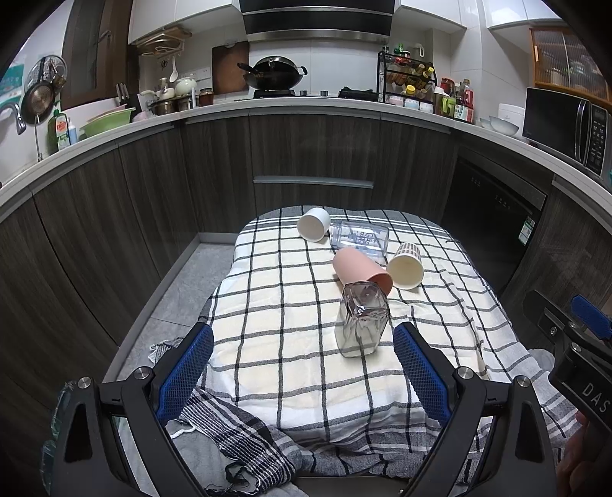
camera depth of the spot at x=498, y=230 (centimetres): 62.7
the spot at x=259, y=173 observed depth (centimetres): 110.7
the spot at x=398, y=199 camera distance (centimetres): 111.1
